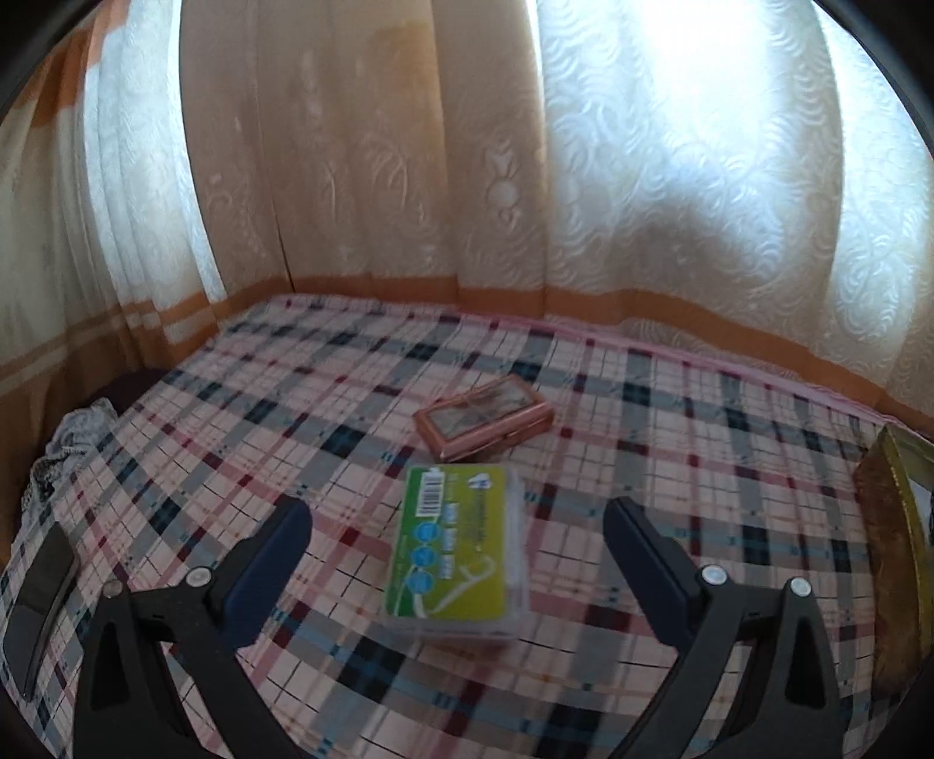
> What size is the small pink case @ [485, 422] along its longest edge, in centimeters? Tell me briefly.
The length of the small pink case @ [485, 422] is about 8 centimeters.
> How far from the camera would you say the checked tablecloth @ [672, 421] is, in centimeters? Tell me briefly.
Seen from the camera, the checked tablecloth @ [672, 421] lies at a depth of 21 centimeters.
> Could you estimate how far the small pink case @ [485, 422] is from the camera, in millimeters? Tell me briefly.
The small pink case @ [485, 422] sits 196 millimeters from the camera.
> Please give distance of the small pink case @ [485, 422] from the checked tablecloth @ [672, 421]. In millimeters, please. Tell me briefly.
The 3D distance between the small pink case @ [485, 422] and the checked tablecloth @ [672, 421] comes to 130 millimeters.
